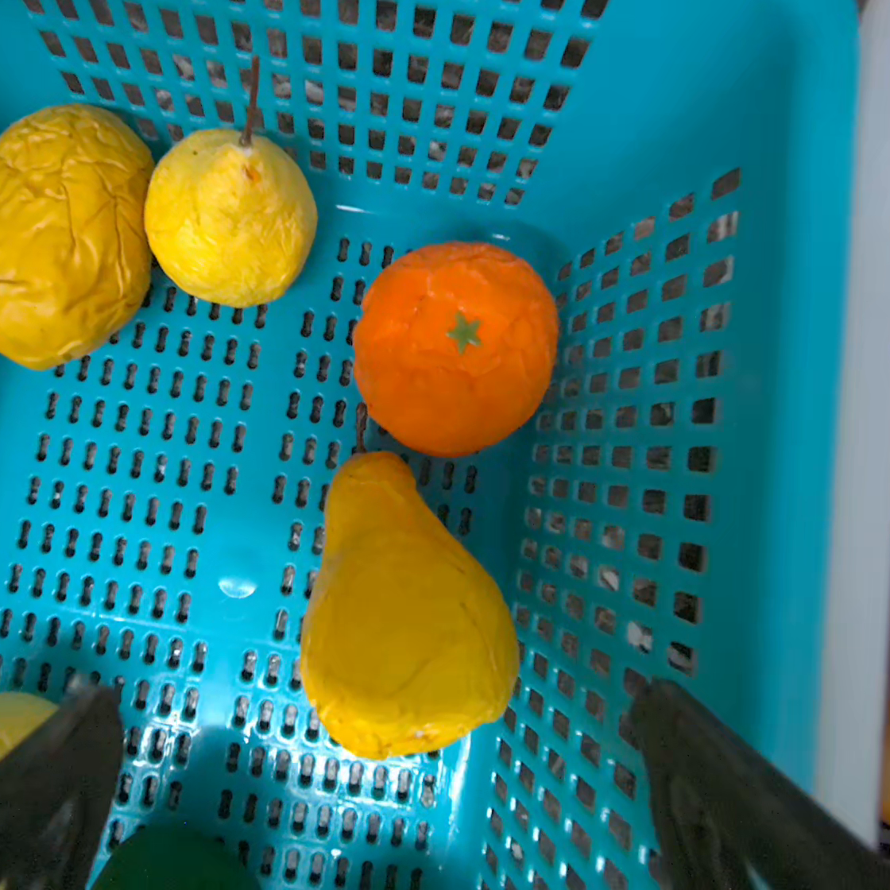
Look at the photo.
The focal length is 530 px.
[request] Measured side to side, is the yellow pear at x=409, y=643 larger than 7 cm? Return a boolean.
[reply] false
[request] Which one is less deep in the scene, the yellow pear at x=409, y=643 or the green fruit at x=166, y=858? Use a full sentence.
[reply] Weighing the yellow pear at x=409, y=643 against the green fruit at x=166, y=858 for camera distance, the nearer is the yellow pear.
